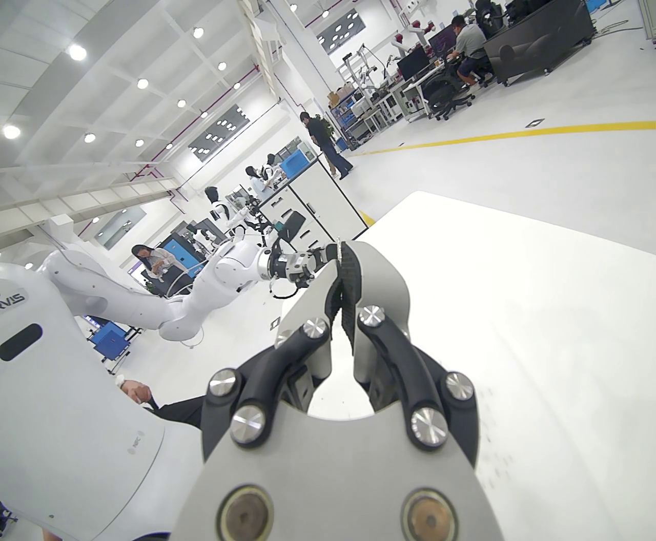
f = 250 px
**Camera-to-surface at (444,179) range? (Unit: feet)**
7.9 feet.

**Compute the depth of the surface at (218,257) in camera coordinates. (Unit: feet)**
1.8 feet.

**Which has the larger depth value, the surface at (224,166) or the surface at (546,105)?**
The surface at (224,166).

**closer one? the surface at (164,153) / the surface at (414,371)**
The surface at (414,371).

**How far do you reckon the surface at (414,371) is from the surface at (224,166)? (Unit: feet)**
22.8 feet.

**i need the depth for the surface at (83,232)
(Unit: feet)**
17.2 feet.

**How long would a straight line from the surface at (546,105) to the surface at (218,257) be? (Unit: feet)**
10.2 feet.

